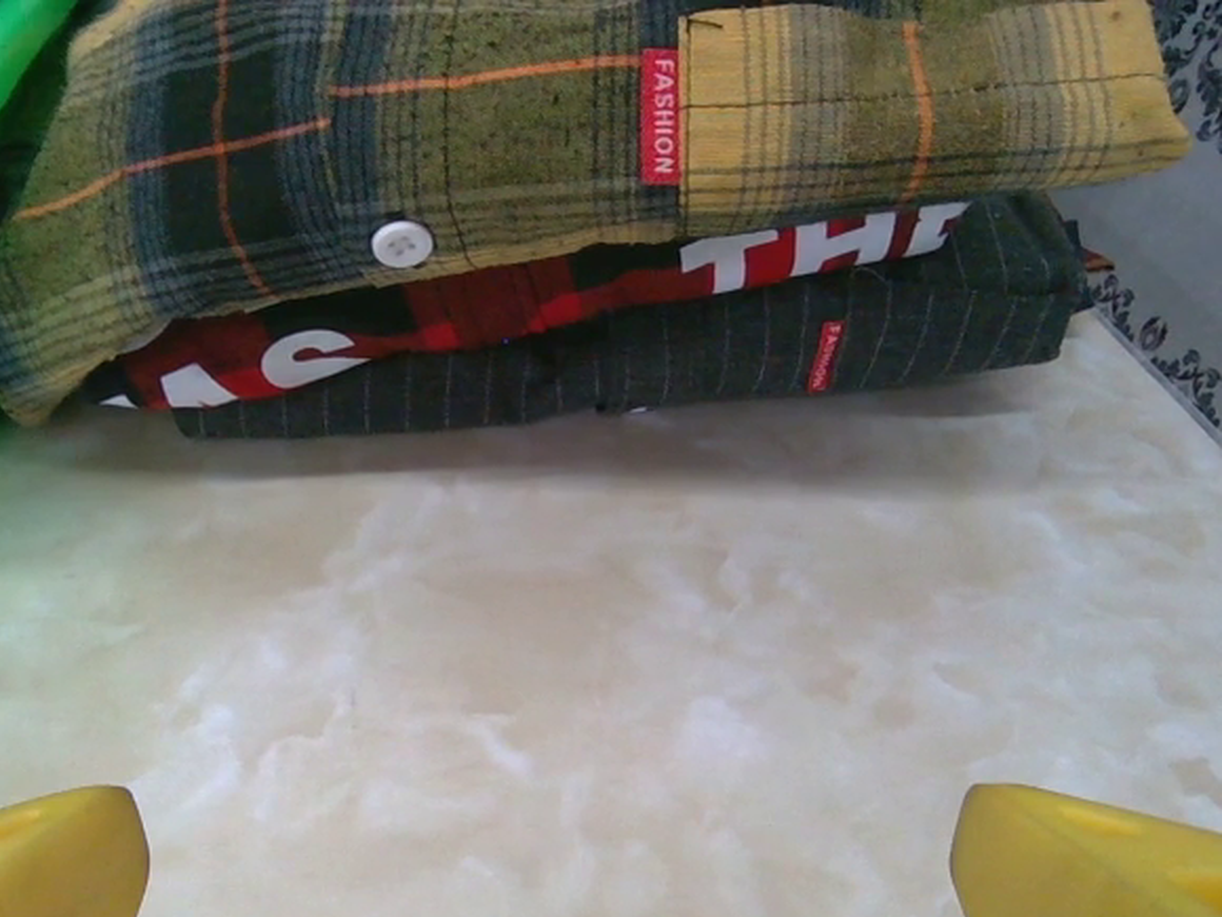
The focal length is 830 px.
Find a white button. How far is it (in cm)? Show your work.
Position in the image: (405, 243)
Endpoints: (371, 244), (432, 244)
Span in the image = 432 - 371 = 61 px
True span ≈ 1.3 cm
Depth = focal length × true span / span in the image = 830 × 1.3 / 61 = 17.7 cm
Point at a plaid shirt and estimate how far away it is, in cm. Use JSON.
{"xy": [232, 146], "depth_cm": 17.2}
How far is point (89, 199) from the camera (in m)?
0.183
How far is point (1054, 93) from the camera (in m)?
0.149
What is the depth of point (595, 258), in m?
0.206
